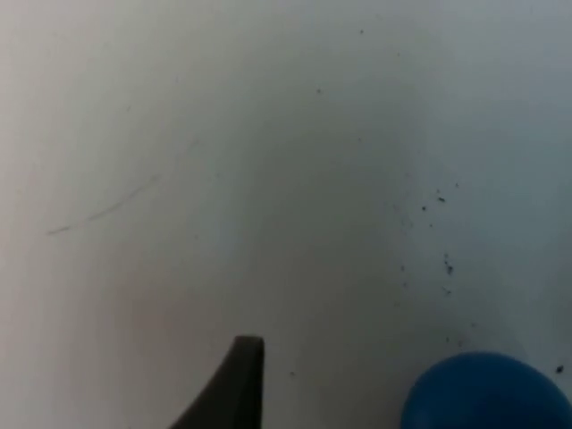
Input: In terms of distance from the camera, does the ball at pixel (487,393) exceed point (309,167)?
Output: no
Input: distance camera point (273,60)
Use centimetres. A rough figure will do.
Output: Estimated at 16 cm.
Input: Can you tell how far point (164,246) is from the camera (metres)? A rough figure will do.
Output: Approximately 0.16 m.
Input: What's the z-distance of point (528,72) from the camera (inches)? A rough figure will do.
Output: It's about 6 in away.
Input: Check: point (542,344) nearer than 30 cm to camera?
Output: yes
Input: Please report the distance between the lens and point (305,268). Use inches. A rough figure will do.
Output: Estimated at 6 in.
